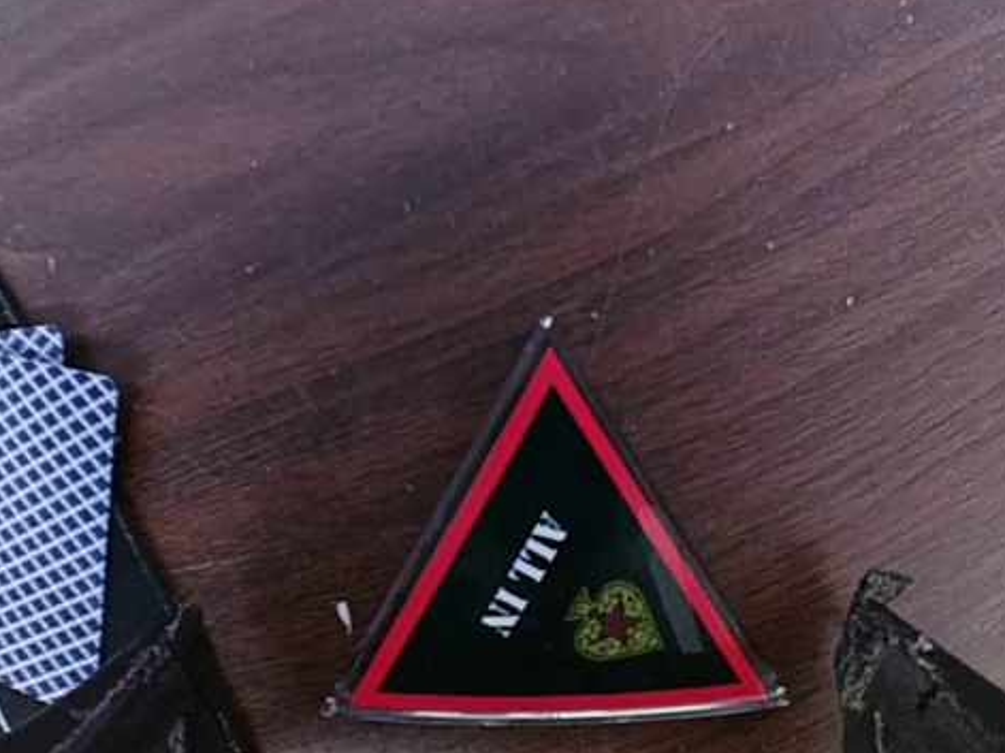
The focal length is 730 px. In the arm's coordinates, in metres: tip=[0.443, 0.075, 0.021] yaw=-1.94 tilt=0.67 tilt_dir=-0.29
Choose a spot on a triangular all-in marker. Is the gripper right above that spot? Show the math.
Triangular all-in marker: pixel (549, 557)
Spot straight below the gripper: (527, 661)
Gap right in the image: about 0.004 m
Gap up in the image: about 0.015 m
Image right, in the arm's axes = (cos(yaw), sin(yaw)) = (cos(-1.94), sin(-1.94)) = (-0.361, -0.933)
Image up, in the arm's axes = (-sin(yaw), cos(yaw)) = (0.933, -0.361)
Move = gap right * image right + gap up * image up = 0.004 * (-0.361, -0.933) + 0.015 * (0.933, -0.361) = (0.013, -0.009) m
Goal = tip + move = (0.443, 0.075) + (0.013, -0.009) = (0.456, 0.066) m
Distance to move = sqrt(0.013^2 + (-0.009)^2) = 0.016 m
Lined up (within 0.02 m)? 0.016 < 0.02, so yes
